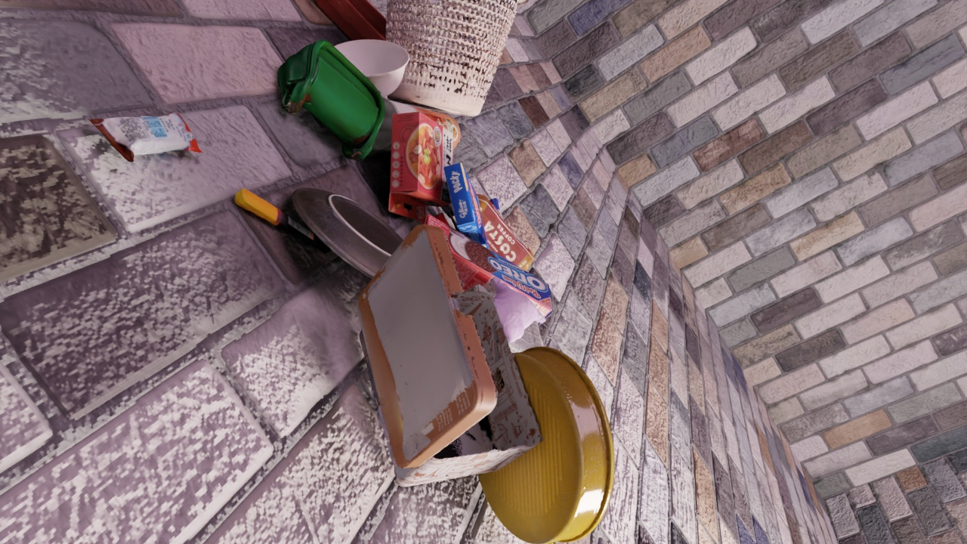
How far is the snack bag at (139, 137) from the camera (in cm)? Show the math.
Opposite edges: (90, 119), (201, 152)
Real size ≈ 9.7 cm
Apparent size = √((201 − 90)² + (152 − 119)²) = 116 px
Focal length ≈ 690 px
Distance = focal length × real size / apparent size = 690 × 9.7 / 116 = 57.7 cm
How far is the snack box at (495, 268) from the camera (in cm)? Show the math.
Opposite edges: (425, 223), (551, 299)
Real size ≈ 19.2 cm
Apparent size = √((551 − 425)² + (299 − 223)²) = 147 px
Distance = focal length × real size / apparent size = 690 × 19.2 / 147 = 90.1 cm
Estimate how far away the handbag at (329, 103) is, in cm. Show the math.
Opposite edges: (281, 65), (372, 150)
Real size ≈ 15.5 cm
Apparent size = √((372 − 281)² + (150 − 65)²) = 125 px
Distance = focal length × real size / apparent size = 690 × 15.5 / 125 = 85.6 cm
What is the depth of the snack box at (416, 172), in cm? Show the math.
Opposite edges: (425, 110), (420, 221)
Real size ≈ 14.9 cm
Apparent size = √((425 − 420)² + (221 − 110)²) = 111 px
Distance = focal length × real size / apparent size = 690 × 14.9 / 111 = 92.6 cm
